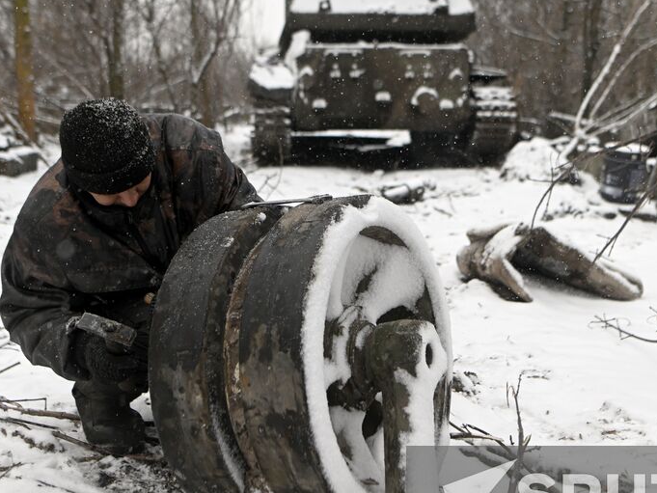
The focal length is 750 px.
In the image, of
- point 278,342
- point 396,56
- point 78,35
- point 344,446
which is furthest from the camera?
point 78,35

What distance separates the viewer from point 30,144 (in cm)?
942

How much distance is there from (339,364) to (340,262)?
294mm

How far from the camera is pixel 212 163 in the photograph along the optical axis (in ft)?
8.65

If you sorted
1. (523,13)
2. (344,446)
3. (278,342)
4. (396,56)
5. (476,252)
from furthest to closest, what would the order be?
(523,13), (396,56), (476,252), (344,446), (278,342)

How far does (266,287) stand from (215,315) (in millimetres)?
164

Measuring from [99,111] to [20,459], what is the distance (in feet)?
3.80

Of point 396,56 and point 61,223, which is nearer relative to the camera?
point 61,223

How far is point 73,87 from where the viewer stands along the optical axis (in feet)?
42.5

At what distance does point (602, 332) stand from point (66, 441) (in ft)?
8.78

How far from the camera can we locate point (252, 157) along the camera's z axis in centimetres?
1038

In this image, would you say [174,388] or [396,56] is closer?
[174,388]

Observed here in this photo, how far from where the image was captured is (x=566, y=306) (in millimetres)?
4381

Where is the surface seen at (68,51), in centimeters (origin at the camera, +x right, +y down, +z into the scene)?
(-476, -358, 1364)

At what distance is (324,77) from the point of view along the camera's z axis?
9396mm

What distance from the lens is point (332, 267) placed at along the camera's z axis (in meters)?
1.73

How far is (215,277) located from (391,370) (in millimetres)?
481

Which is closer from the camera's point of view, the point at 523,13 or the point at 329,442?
the point at 329,442

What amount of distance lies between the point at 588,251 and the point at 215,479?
336cm

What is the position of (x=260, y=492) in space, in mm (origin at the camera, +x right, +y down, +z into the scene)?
(-160, 589, 1850)

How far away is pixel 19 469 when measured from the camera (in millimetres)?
2409

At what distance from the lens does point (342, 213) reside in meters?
1.85

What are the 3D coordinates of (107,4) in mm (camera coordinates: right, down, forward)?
(-3197, -3520, 10728)
